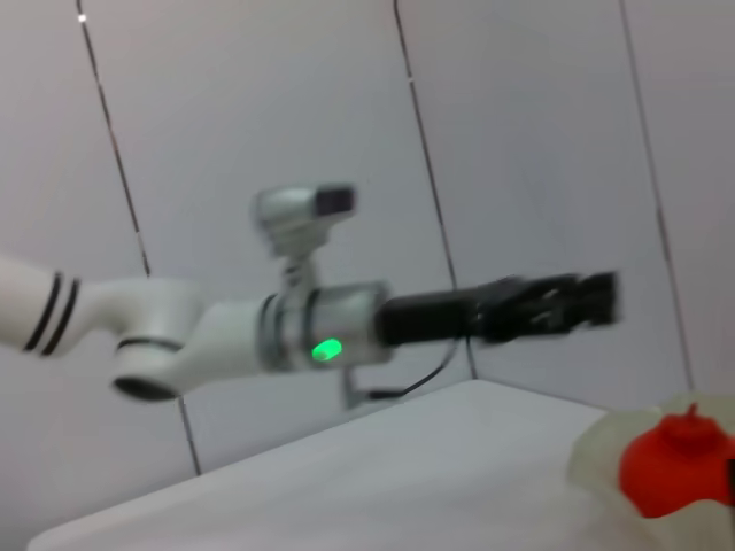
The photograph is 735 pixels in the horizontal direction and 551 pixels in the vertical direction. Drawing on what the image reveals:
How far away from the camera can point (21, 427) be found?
0.803m

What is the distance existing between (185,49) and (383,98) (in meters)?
0.264

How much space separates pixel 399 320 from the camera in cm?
49.8

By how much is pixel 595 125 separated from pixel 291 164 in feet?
1.311

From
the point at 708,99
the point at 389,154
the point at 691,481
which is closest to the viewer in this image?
the point at 691,481

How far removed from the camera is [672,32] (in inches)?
22.44

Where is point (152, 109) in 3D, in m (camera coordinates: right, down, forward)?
(-0.271, -0.204, 0.852)

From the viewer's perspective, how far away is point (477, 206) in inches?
35.29

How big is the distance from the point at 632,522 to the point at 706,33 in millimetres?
368

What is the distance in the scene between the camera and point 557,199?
0.750 meters

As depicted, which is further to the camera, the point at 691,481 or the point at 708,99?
the point at 708,99

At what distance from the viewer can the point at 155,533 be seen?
2.305 feet

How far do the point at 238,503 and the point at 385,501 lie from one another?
17.4cm

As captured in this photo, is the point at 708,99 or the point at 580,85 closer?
the point at 708,99

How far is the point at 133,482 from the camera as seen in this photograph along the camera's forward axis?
845 millimetres

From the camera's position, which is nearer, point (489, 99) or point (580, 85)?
point (580, 85)

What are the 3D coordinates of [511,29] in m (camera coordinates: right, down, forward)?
(0.147, -0.267, 0.755)

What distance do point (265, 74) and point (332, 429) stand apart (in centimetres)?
47.0

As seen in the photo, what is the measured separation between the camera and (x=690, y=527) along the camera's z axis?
0.413 m

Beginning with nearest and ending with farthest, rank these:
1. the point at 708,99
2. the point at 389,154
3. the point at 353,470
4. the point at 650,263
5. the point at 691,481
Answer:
the point at 691,481 → the point at 708,99 → the point at 650,263 → the point at 353,470 → the point at 389,154

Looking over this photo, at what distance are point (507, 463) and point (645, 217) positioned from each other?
10.44 inches

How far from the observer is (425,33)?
916mm

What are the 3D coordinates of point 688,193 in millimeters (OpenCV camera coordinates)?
(265, -71, 593)
